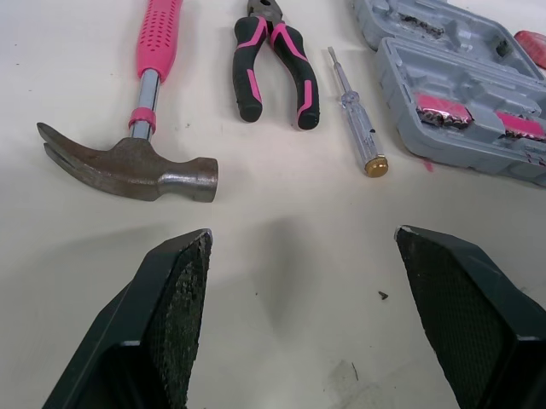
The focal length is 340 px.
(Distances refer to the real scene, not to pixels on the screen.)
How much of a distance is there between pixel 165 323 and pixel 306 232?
0.113 metres

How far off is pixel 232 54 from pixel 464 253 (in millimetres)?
214

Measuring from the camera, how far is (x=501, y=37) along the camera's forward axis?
34.7 centimetres

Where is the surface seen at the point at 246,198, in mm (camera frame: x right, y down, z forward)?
(-14, -5, 172)

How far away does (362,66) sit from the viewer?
0.882 feet

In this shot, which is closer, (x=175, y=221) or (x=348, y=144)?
(x=175, y=221)

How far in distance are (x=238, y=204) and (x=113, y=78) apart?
4.22 inches

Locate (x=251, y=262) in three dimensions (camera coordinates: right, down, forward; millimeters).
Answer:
(-11, 25, 152)

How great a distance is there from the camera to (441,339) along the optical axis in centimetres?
7.8

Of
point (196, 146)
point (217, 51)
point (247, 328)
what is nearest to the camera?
point (247, 328)

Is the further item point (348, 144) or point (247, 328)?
point (348, 144)

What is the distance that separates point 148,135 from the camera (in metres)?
0.161

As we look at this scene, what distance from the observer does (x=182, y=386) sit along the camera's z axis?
72 millimetres

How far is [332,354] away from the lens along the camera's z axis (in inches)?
5.58

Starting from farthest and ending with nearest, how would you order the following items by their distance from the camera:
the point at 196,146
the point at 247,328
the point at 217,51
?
1. the point at 217,51
2. the point at 196,146
3. the point at 247,328

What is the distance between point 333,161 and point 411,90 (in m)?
0.103

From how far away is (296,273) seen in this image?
0.156 metres

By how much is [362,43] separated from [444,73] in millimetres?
76

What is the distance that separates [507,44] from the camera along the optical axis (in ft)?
1.115

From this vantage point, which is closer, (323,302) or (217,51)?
(323,302)

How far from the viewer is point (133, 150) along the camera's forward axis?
0.484 feet

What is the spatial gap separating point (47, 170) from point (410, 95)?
0.730 ft

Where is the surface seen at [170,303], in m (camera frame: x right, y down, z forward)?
(-0.021, 0.019, 0.066)
